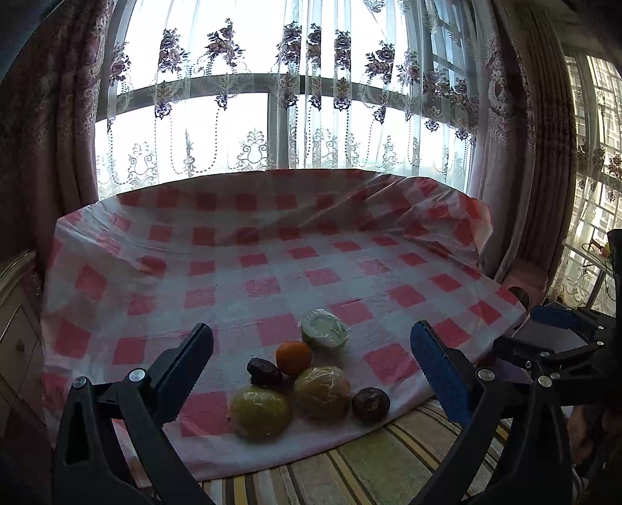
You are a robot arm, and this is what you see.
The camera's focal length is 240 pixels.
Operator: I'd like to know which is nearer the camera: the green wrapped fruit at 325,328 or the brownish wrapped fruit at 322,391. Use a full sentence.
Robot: Of the green wrapped fruit at 325,328 and the brownish wrapped fruit at 322,391, the shallower in depth is the brownish wrapped fruit.
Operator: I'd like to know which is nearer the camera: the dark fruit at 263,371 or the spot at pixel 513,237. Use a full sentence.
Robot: Of the dark fruit at 263,371 and the spot at pixel 513,237, the shallower in depth is the dark fruit at 263,371.
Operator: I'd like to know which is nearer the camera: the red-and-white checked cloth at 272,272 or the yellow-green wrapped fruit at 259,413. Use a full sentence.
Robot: Of the red-and-white checked cloth at 272,272 and the yellow-green wrapped fruit at 259,413, the shallower in depth is the yellow-green wrapped fruit.
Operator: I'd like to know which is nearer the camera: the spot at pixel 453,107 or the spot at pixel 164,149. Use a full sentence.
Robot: Of the spot at pixel 453,107 and the spot at pixel 164,149, the shallower in depth is the spot at pixel 164,149.
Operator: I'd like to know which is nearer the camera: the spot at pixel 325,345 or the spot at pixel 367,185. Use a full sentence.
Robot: Of the spot at pixel 325,345 and the spot at pixel 367,185, the shallower in depth is the spot at pixel 325,345.
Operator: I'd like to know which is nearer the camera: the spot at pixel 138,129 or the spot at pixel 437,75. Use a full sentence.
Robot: Of the spot at pixel 138,129 and the spot at pixel 437,75, the shallower in depth is the spot at pixel 138,129.
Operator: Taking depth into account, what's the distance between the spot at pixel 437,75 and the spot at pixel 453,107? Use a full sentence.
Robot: The direct distance between the spot at pixel 437,75 and the spot at pixel 453,107 works out to 18.9 cm.
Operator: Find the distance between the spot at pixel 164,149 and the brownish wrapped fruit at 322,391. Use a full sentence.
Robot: The spot at pixel 164,149 and the brownish wrapped fruit at 322,391 sit about 75.5 cm from each other.
